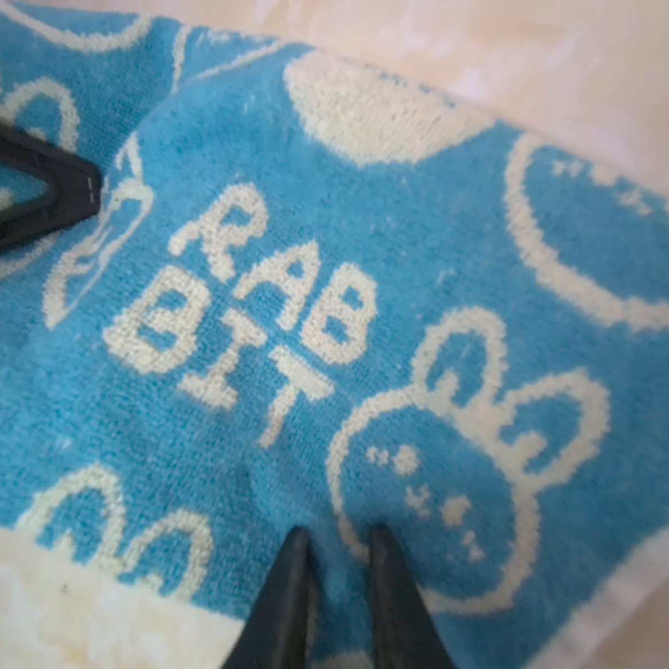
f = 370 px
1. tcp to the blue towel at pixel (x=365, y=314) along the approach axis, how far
1 inch
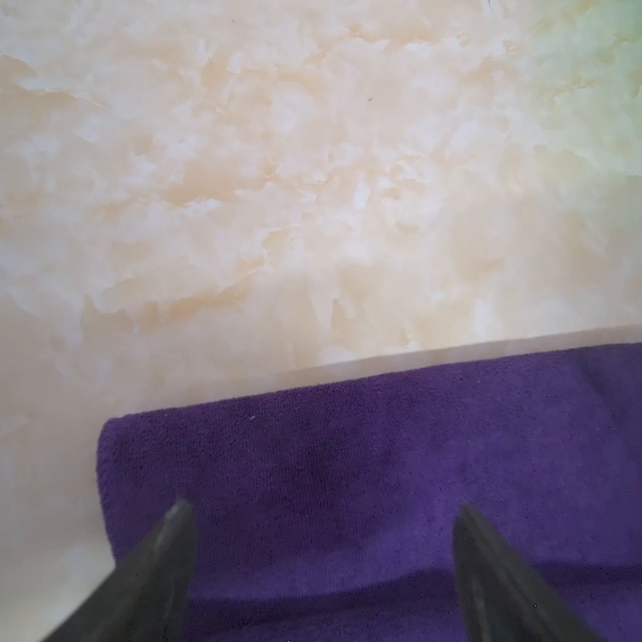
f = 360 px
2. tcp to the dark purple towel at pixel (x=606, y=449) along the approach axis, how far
2 inches
